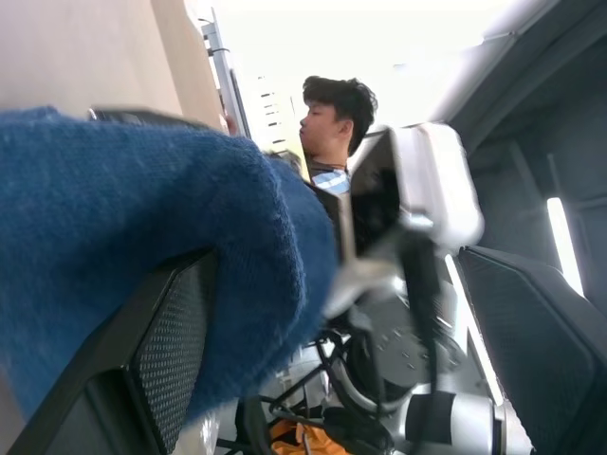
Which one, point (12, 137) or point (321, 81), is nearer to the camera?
point (12, 137)

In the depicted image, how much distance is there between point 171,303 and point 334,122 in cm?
96.1

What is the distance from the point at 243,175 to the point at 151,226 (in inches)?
1.03

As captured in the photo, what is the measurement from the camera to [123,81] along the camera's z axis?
0.743 ft

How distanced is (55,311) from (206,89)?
50.1 cm

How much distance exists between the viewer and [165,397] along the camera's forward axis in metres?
0.07

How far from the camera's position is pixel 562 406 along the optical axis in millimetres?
62

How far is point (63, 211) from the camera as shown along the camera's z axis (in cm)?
7.8

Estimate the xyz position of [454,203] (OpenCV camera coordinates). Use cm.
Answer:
(4.9, -0.8, 12.0)

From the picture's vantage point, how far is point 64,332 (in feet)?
0.28

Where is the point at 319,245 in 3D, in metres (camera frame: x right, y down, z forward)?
(0.005, 0.005, 0.119)

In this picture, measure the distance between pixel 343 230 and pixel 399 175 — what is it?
4.7 centimetres

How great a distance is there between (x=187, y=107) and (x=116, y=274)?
32.8cm

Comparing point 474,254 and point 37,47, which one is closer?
point 474,254

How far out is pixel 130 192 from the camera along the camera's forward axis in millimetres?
85

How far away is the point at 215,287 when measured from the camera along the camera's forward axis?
93mm

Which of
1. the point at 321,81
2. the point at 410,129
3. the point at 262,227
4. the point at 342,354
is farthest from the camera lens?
the point at 321,81

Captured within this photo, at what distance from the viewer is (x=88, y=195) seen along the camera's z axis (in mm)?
80

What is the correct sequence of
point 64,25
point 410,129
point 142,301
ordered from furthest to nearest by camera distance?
point 64,25 > point 410,129 > point 142,301

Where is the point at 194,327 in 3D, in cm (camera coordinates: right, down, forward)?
(-2.4, 2.1, 7.9)

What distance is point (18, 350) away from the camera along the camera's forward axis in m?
0.08

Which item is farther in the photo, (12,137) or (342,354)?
(342,354)
